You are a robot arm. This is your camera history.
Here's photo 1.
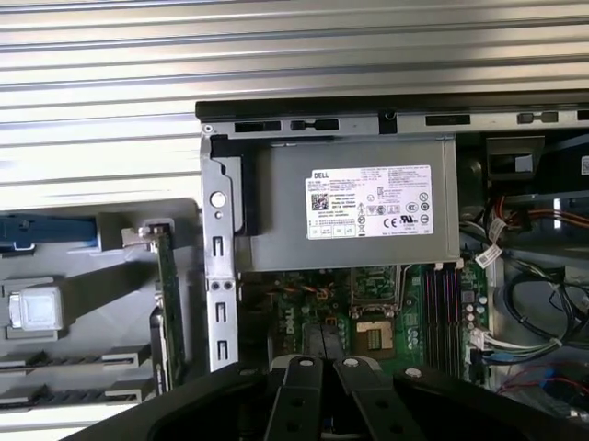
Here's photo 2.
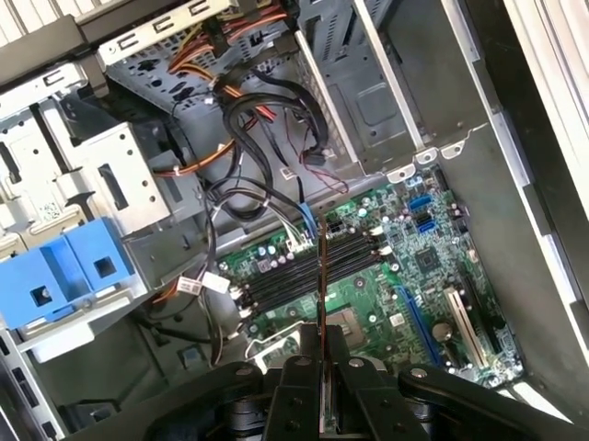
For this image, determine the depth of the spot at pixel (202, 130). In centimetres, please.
Somewhere near 36.7 cm.

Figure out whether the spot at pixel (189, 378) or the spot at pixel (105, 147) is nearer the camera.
The spot at pixel (105, 147) is closer to the camera.

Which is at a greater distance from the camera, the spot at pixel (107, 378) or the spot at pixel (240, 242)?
The farther one is the spot at pixel (240, 242).

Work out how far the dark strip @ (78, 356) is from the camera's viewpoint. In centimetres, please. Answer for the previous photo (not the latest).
That's 37.0 cm.

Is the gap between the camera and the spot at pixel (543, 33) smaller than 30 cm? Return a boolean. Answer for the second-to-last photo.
False

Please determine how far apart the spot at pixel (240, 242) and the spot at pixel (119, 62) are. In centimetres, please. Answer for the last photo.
The distance is about 19.9 cm.

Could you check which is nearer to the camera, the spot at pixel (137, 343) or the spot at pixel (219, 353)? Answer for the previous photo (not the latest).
The spot at pixel (219, 353), it seems.

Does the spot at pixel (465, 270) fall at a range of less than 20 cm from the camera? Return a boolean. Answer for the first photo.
False

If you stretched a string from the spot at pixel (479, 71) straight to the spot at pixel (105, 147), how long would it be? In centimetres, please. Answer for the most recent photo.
21.9 cm or so.

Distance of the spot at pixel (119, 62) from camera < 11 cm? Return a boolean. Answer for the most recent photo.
False

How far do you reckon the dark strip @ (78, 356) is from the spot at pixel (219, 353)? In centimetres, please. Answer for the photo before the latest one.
That's roughly 24.9 cm.

